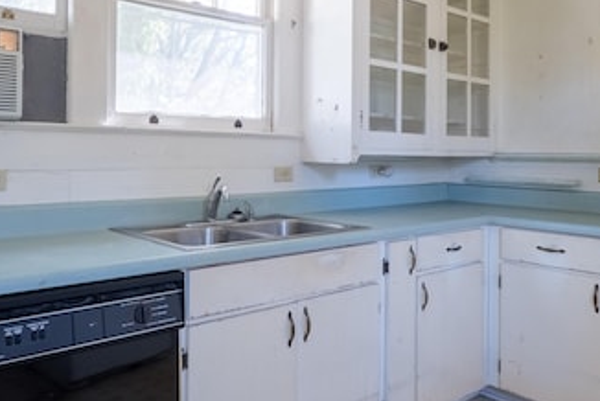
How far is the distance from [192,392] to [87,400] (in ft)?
1.07

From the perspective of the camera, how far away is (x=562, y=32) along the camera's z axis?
2945 mm

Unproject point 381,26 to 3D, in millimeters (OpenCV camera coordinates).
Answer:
(381, -839, 2488)

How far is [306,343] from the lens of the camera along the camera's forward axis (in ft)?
6.09

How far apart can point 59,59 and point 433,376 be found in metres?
1.96

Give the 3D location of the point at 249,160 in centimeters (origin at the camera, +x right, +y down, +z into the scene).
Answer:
(-24, -18, 233)

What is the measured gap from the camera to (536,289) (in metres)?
2.49

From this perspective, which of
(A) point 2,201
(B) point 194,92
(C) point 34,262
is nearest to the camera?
(C) point 34,262

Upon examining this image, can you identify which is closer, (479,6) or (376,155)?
(376,155)

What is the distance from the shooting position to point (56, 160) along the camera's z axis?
5.72 ft

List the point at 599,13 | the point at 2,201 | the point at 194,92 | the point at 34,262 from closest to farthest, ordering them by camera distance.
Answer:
the point at 34,262
the point at 2,201
the point at 194,92
the point at 599,13

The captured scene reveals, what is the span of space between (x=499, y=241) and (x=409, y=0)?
4.05ft

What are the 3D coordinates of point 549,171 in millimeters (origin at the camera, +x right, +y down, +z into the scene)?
(1348, -175, 3040)

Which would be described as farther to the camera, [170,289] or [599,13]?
[599,13]

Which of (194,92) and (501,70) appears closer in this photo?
(194,92)

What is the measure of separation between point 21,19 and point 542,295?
239 cm

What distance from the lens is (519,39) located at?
311 centimetres

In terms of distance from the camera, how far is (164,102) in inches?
81.8

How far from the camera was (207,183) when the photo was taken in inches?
85.9

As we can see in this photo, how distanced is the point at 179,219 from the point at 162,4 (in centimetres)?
87

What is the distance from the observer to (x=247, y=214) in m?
2.24

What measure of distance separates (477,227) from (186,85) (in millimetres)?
1477

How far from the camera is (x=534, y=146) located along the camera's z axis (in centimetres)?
310
